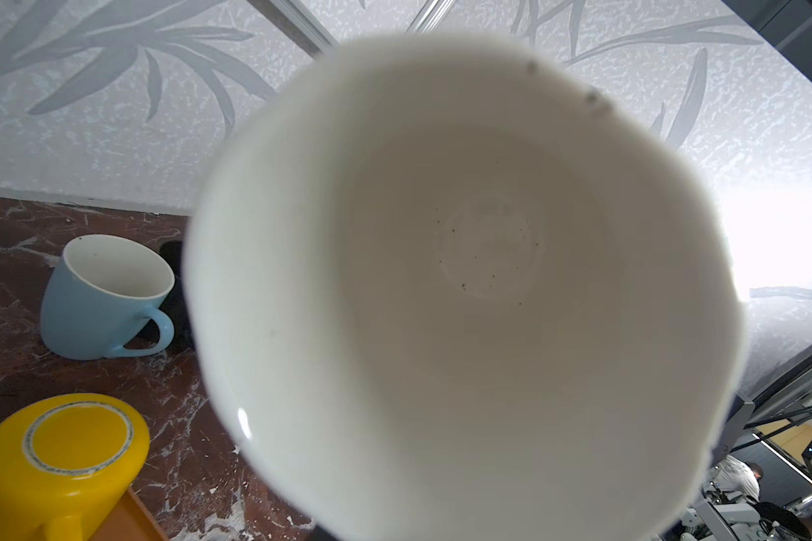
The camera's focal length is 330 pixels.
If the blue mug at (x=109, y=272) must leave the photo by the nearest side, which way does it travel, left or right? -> left
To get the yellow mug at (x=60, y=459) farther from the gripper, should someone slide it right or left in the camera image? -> left
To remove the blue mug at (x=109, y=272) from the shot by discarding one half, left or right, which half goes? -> left
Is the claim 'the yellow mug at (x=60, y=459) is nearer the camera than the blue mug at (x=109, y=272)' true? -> yes
